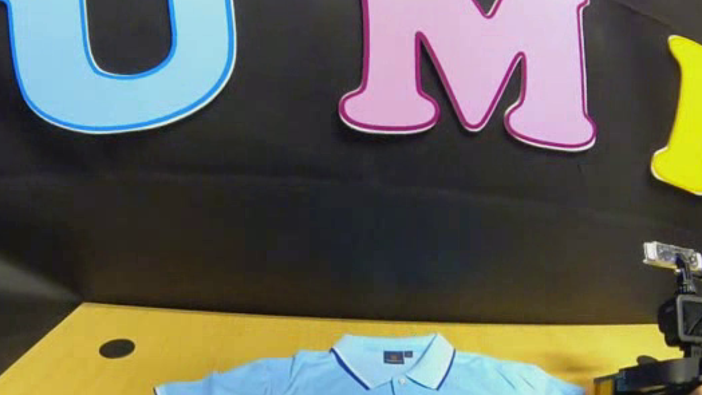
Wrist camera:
Depth reading at point (232,155)? Reply in plain English.
=> Seen from the camera, point (232,155) lies at a depth of 19.6 inches.
Depth reading at point (406,173)? Reply in plain English.
=> Seen from the camera, point (406,173) lies at a depth of 20.7 inches.
Depth reading at point (403,265)? Reply in plain English.
=> Seen from the camera, point (403,265) lies at a depth of 23.0 inches.
